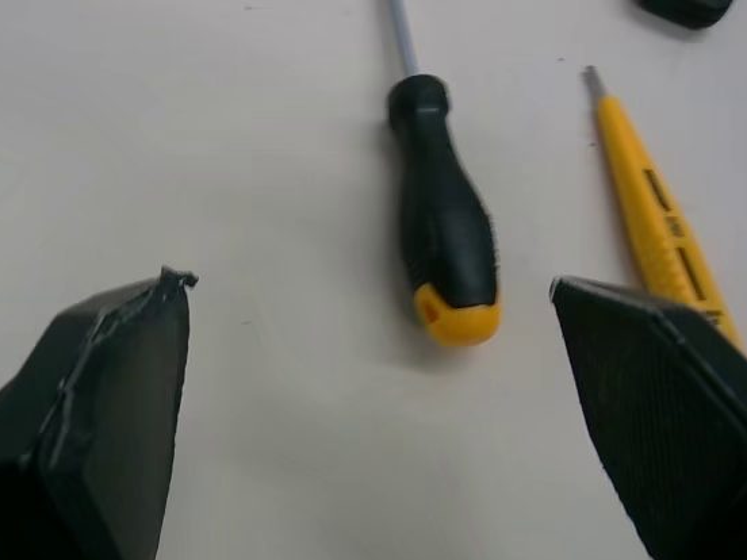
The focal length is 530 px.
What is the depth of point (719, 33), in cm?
20.3
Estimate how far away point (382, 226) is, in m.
0.176
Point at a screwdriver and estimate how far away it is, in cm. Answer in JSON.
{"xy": [677, 273], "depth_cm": 16.0}
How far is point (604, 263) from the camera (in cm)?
17.1
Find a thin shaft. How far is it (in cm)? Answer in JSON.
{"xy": [402, 34], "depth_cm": 20.4}
